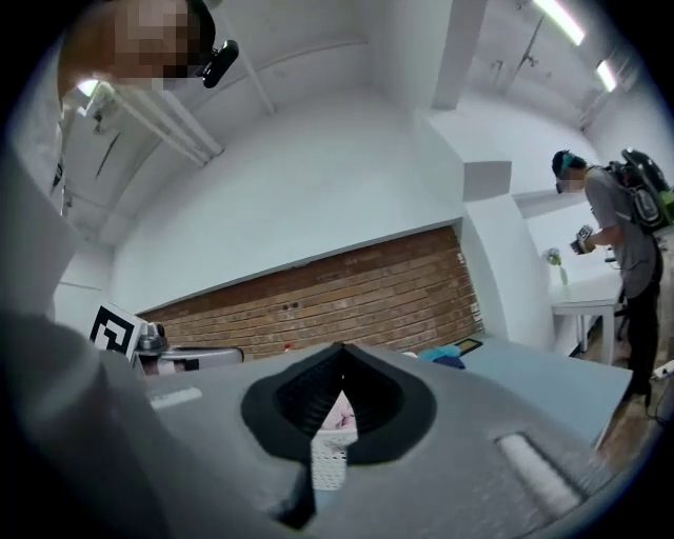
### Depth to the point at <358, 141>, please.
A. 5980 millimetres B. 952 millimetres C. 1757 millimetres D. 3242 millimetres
B

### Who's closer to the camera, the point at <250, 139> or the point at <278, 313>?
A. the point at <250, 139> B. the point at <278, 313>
B

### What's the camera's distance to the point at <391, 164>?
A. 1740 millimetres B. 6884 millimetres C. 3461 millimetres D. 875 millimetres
D

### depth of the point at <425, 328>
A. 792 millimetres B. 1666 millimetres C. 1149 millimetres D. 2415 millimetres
A

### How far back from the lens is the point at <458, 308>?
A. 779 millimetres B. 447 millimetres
A

